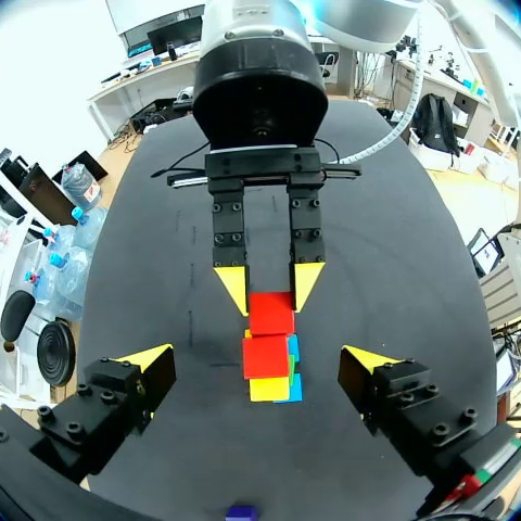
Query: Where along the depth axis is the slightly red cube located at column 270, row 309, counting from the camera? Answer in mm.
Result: 162 mm
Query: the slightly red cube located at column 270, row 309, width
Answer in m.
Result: 0.031 m
